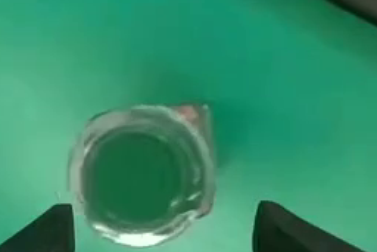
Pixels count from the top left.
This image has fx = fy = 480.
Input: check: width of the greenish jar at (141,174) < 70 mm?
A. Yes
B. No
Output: A
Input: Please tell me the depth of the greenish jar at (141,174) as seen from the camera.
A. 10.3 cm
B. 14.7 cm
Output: B
